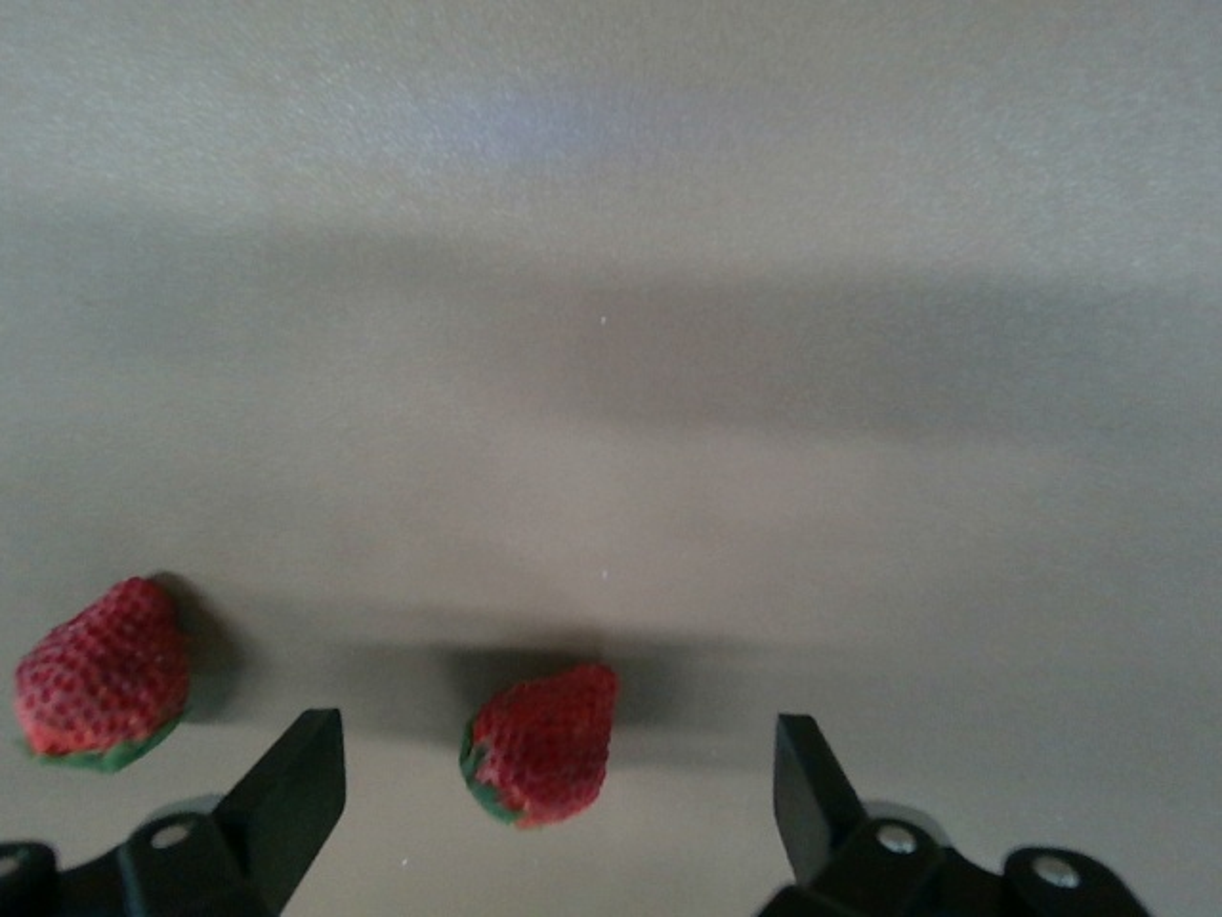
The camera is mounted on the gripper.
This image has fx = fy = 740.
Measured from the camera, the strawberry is 0.15 metres away.
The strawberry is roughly 0.03 metres across.
